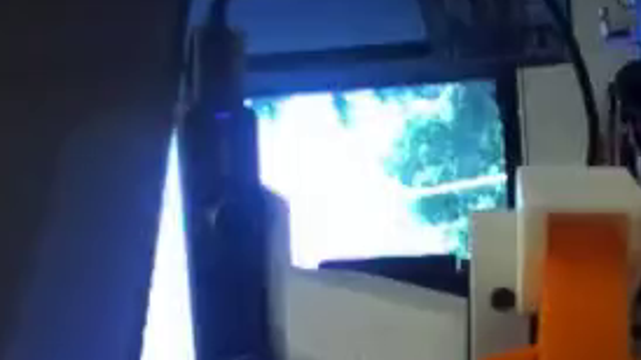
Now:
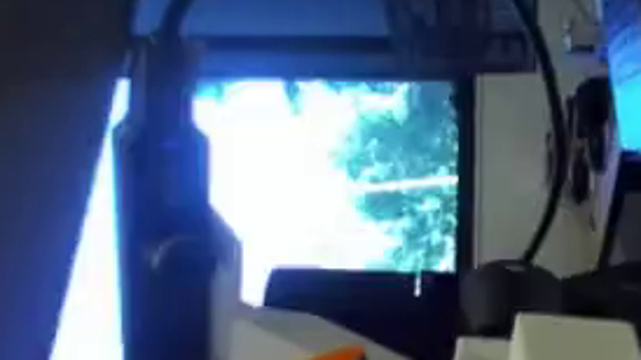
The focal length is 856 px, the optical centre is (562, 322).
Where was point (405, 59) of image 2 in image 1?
[446, 60]
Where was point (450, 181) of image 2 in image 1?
[500, 177]
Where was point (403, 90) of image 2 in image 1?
[448, 91]
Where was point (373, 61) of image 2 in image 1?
[415, 65]
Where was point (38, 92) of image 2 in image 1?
[103, 127]
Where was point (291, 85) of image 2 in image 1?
[339, 97]
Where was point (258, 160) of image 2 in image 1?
[313, 173]
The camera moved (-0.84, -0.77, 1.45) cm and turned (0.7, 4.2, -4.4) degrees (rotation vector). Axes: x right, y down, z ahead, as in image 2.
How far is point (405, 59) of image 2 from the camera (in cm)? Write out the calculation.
In image 1: (446, 60)
Lens distortion: small
With the camera's turn undone = (446, 60) rotated by (-0.7, -4.2, 4.4) degrees = (402, 58)
Parallax in x = 402 − 405 = -3 px, too small to triangulate
Estimated depth ≈ 186.7 cm
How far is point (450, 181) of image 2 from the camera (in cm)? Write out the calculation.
In image 1: (500, 177)
Lens distortion: small
With the camera's turn undone = (500, 177) rotated by (-0.7, -4.2, 4.4) degrees = (448, 180)
Parallax in x = 448 − 450 = -2 px, too small to triangulate
Estimated depth ≈ 250.4 cm
